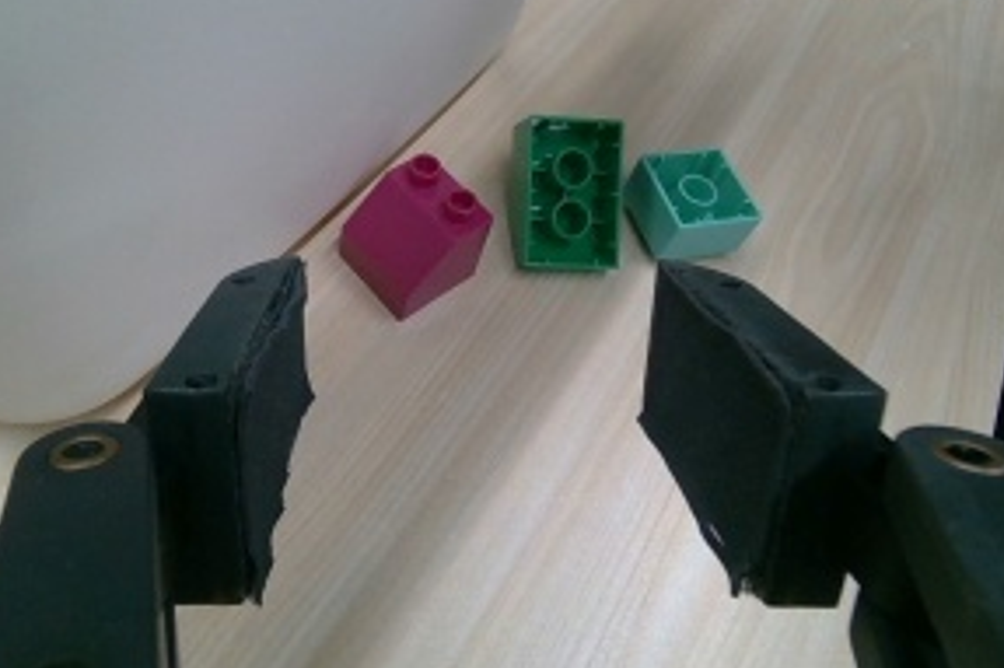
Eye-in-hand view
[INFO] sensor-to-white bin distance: 5 in
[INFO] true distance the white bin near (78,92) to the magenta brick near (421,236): 5 in
